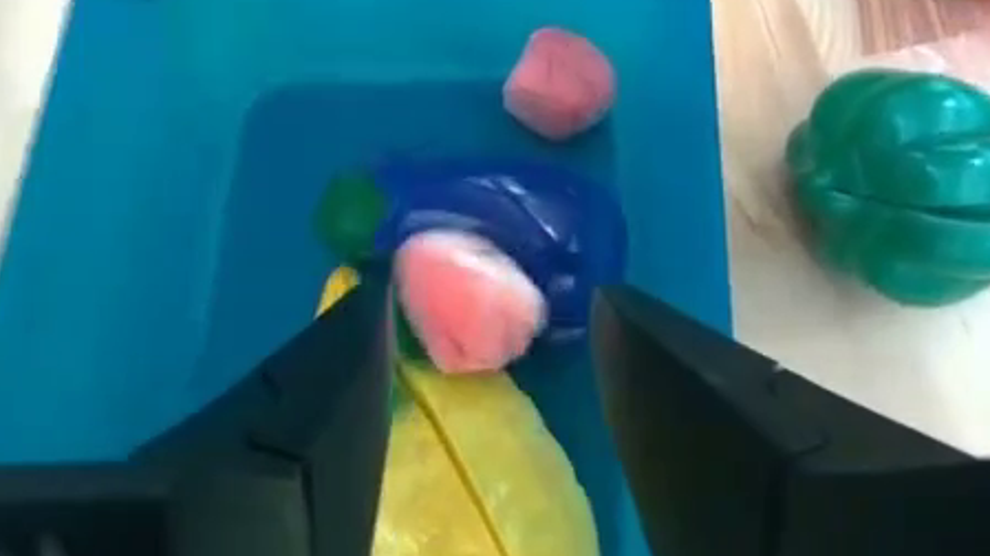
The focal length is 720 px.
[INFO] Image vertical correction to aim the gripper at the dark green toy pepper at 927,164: up
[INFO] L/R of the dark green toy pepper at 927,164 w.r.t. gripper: right
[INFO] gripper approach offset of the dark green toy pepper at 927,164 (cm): 3.7
